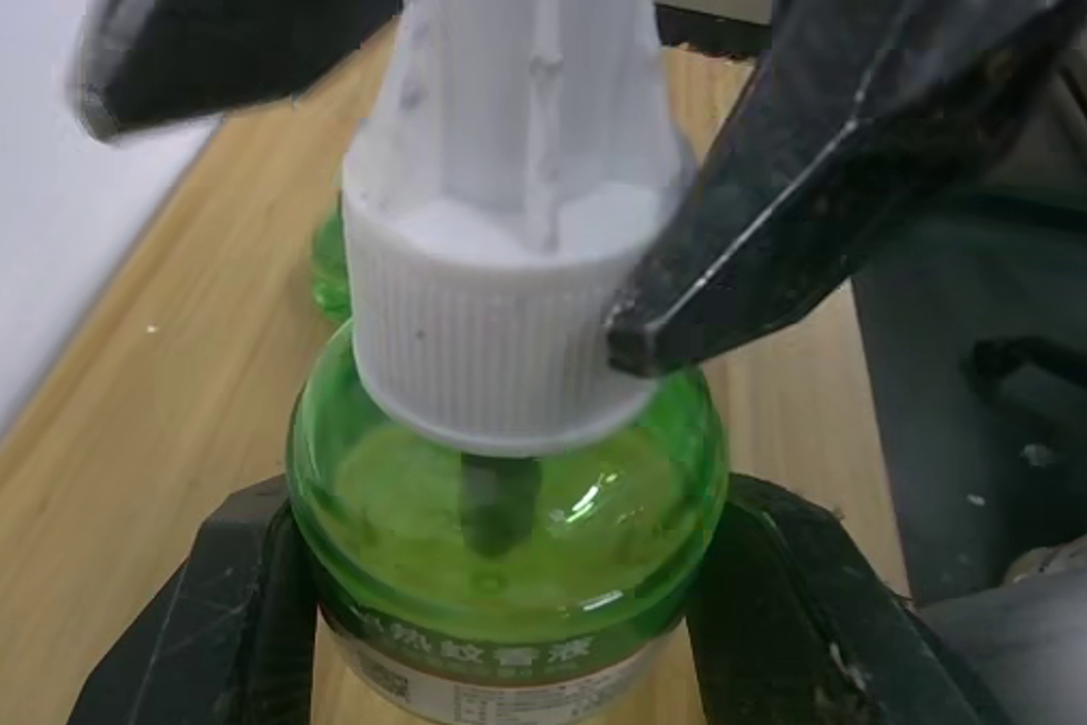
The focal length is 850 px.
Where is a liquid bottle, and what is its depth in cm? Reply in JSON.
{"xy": [507, 502], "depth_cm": 6.7}
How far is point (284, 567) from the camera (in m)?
0.075
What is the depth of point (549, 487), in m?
0.067
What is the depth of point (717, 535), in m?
0.080
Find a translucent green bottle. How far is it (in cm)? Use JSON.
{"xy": [517, 629], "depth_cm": 7.1}
